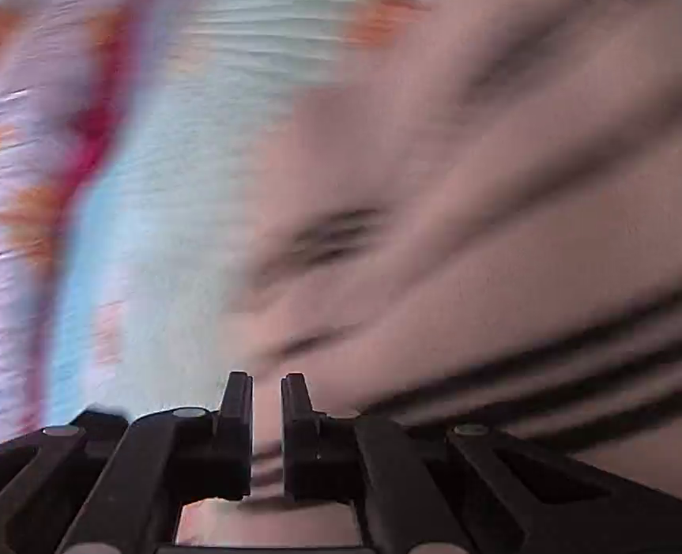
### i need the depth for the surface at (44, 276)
approx. 93.4 centimetres

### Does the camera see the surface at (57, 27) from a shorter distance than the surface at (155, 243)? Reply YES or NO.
NO

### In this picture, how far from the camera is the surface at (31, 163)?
approx. 95.7 centimetres

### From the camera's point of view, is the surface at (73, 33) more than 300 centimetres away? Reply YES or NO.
NO

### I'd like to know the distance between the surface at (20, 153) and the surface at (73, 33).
approx. 32.0 centimetres

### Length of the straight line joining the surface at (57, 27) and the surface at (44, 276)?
approx. 56.5 centimetres

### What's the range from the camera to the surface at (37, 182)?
approx. 96.1 centimetres

